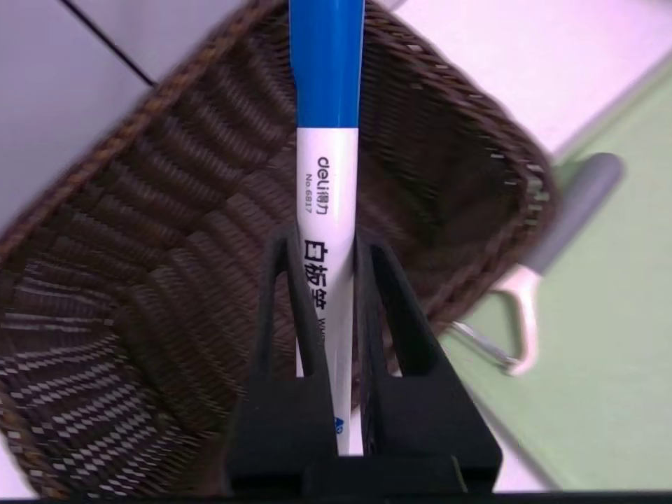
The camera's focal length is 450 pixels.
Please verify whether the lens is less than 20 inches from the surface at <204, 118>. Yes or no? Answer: yes
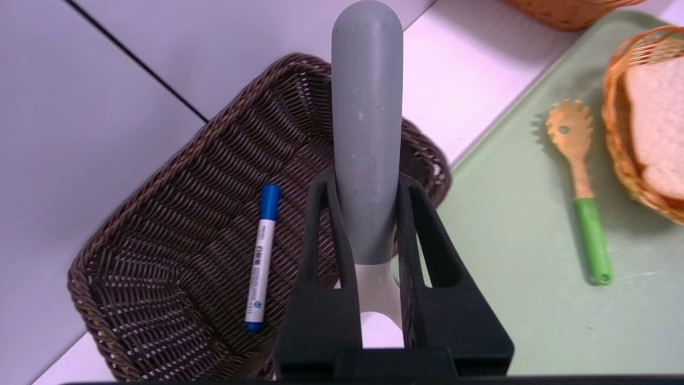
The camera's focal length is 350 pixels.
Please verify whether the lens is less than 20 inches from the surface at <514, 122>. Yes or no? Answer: yes
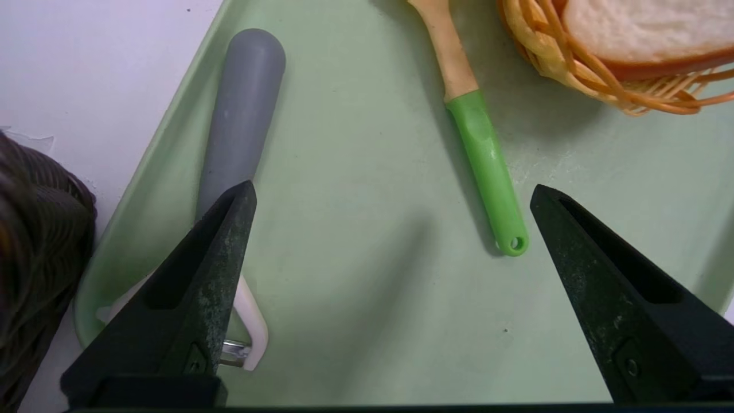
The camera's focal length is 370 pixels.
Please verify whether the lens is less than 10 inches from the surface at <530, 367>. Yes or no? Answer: yes
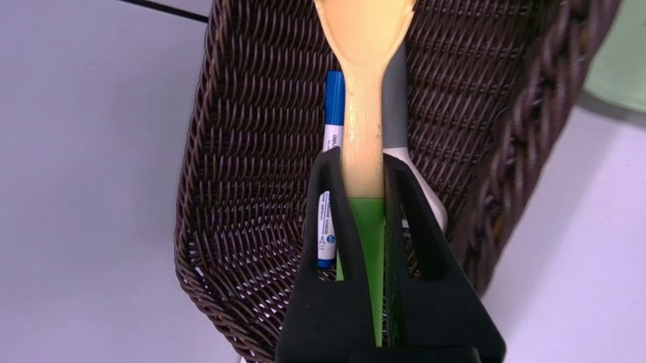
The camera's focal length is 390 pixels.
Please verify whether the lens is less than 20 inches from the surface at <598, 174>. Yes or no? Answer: yes
